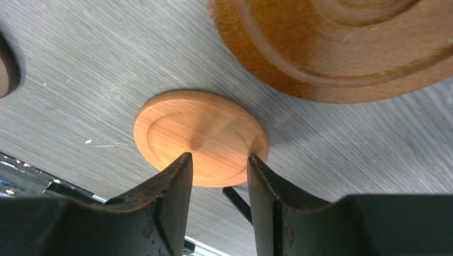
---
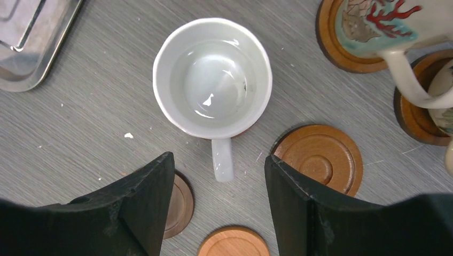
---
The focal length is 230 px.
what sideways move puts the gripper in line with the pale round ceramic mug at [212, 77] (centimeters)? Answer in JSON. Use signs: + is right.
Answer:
{"right_cm": -0.9}
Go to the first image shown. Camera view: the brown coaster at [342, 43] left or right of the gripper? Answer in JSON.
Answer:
{"answer": "right"}
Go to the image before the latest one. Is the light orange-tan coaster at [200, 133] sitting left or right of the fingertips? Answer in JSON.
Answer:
{"answer": "left"}
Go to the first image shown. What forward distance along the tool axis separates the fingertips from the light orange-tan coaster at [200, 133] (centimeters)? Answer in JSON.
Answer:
{"answer_cm": 0.8}
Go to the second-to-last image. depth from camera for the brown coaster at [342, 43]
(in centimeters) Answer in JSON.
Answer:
{"answer_cm": 8.7}
